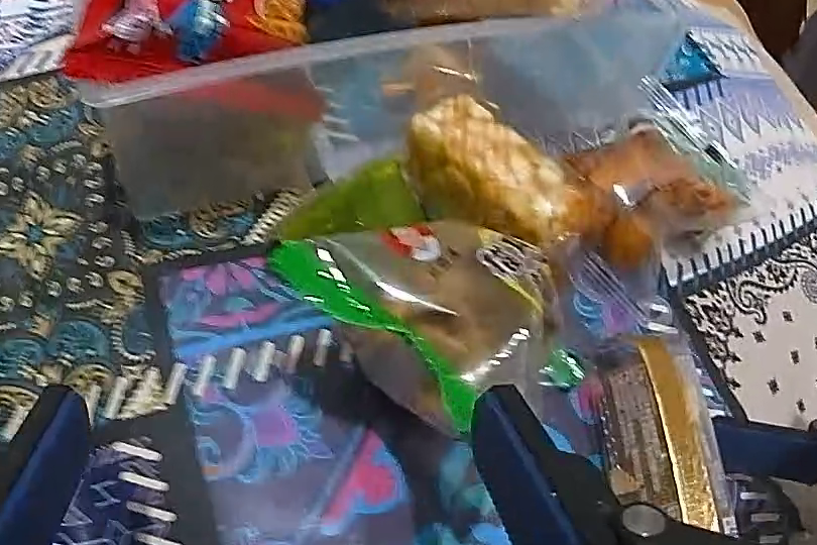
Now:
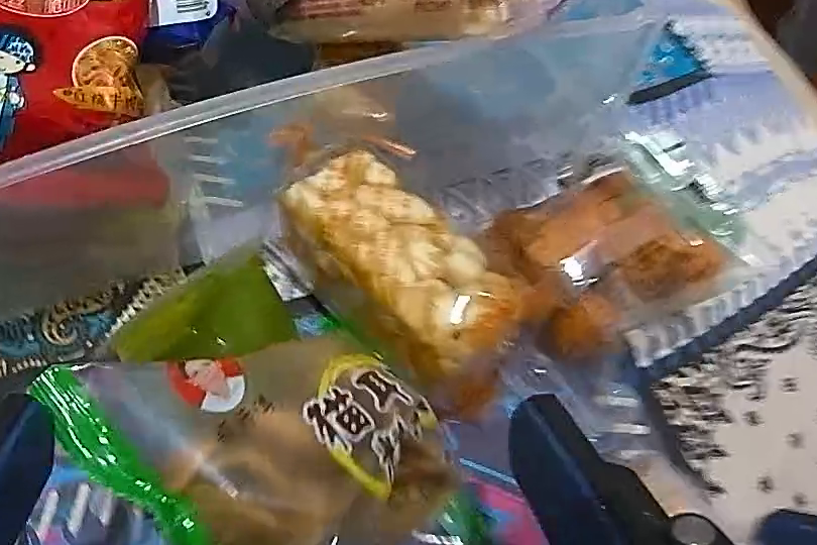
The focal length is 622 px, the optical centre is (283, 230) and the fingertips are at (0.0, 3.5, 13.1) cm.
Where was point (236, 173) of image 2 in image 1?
[351, 116]
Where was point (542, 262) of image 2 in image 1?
[600, 186]
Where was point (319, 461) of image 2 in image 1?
[495, 291]
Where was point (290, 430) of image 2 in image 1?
[472, 271]
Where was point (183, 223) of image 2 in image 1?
[309, 150]
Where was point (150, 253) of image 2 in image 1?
[283, 171]
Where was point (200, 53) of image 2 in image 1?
[323, 18]
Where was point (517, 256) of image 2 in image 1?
[583, 179]
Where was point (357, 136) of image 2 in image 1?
[457, 89]
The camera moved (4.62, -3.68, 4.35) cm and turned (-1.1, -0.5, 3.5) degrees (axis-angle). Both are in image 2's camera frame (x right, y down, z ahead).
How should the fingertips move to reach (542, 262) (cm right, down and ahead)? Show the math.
Match in image 1: (600, 186)
Lens distortion: too large to triangulate
Estimated depth ≈ 16.5 cm
Right of the camera ≈ 7.3 cm
Down from the camera ≈ 0.9 cm
From the fingertips = (right, down, depth) - fingertips = (7.3, 0.9, 16.5) - (0.0, 3.5, 13.1) = (7.3, -2.6, 3.4) cm
Would the fingertips close on that exact spot? no
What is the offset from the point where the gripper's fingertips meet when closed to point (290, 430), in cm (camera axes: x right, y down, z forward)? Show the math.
Match in image 1: (472, 271)
Lens distortion: small
With the camera's turn undone = (472, 271) rotated by (1.1, 0.5, -3.5) degrees = (480, 247)
Parallax in x = 480 - 290 = 190 px
Pixels from centre = 480 - 283 = 197 px
Depth = (focal length · move right - pixels from centre · move ahead) / parallax = (622 · 4.62 - 197 · 4.35) / 190 = (2873.64 - 856.95) / 190 = 2016.69 / 190 = 10.6 cm
Right of the camera = (x - centre x) · depth / focal length = (290 - 283) · 10.6 / 622 = 0.1 cm
Down from the camera = (y - centre y) · depth / focal length = (430 - 230) · 10.6 / 622 = 3.4 cm
From the fingertips = (right, down, depth) - fingertips = (0.1, 3.4, 10.6) - (0.0, 3.5, 13.1) = (0.1, -0.1, -2.5) cm
Would the fingertips close on that exact spot? yes
